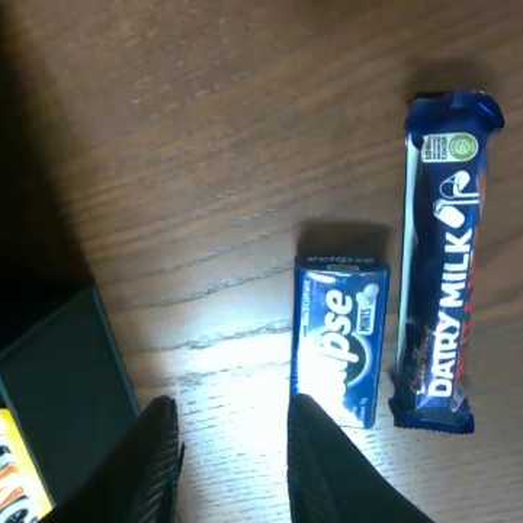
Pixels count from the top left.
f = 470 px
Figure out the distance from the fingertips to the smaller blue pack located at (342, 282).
4.4 inches

